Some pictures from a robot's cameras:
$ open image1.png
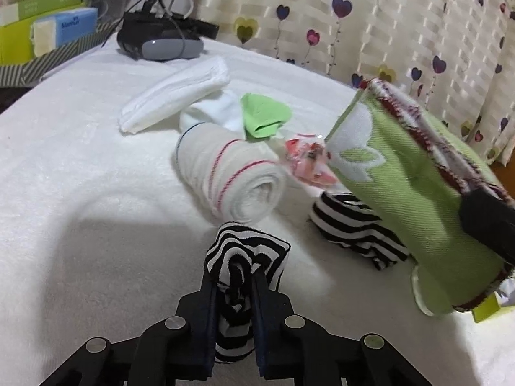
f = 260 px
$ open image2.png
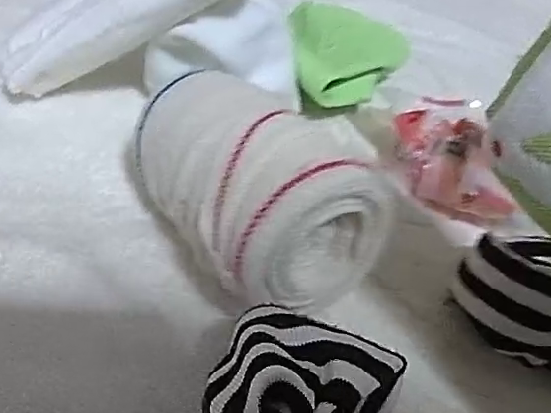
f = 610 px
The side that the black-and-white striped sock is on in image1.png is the right.
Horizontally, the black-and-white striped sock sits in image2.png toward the right.
